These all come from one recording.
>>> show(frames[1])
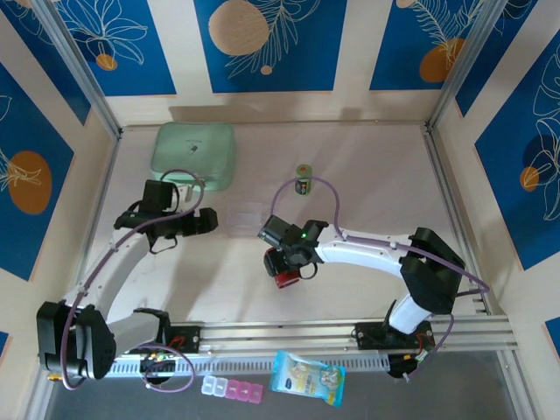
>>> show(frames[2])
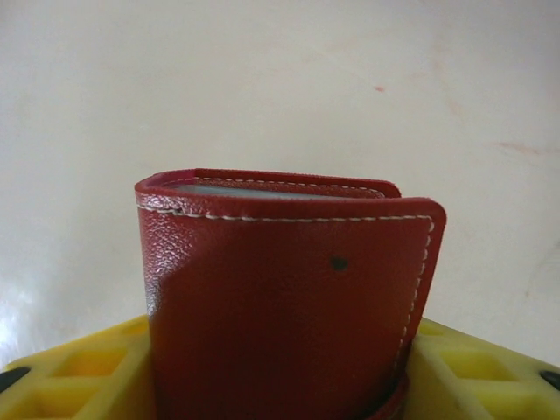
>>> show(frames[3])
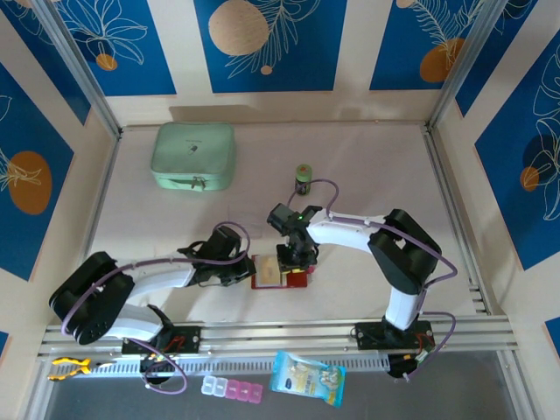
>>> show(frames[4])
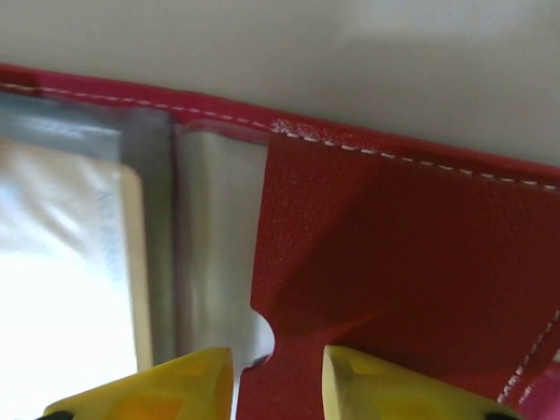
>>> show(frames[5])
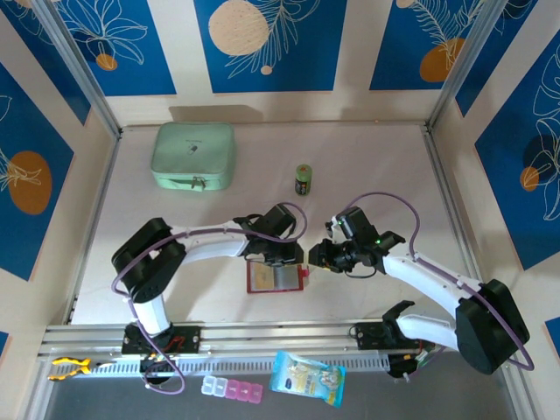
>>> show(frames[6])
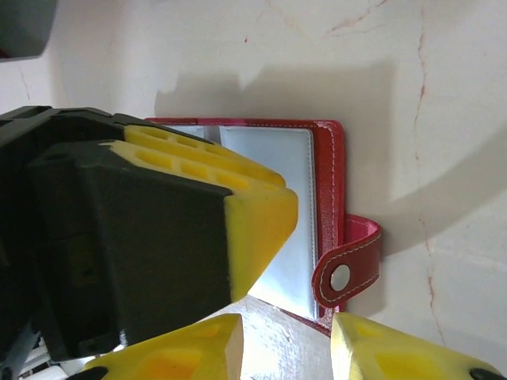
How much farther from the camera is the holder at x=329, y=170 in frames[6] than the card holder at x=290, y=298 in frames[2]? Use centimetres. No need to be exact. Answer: 8 centimetres
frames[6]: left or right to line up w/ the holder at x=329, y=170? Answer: right
